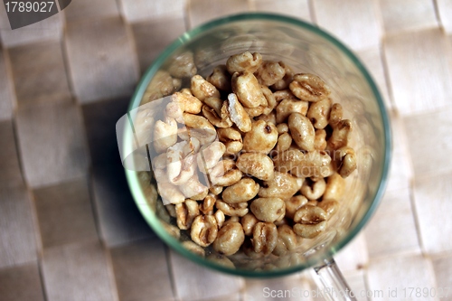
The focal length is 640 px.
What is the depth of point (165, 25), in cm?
22.1
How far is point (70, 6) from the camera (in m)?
0.222
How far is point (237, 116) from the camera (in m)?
0.185
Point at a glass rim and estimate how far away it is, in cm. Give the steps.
Pixel: (140, 192)
Endpoints: (194, 260), (314, 25)
Size in pixels = sqrt((314 - 194)**2 + (260 - 25)**2) = 264 px
Physical size ~ 7.5 cm
Depth = focal length * physical size / size in pixels = 640 * 7.5 / 264 = 18.2 cm
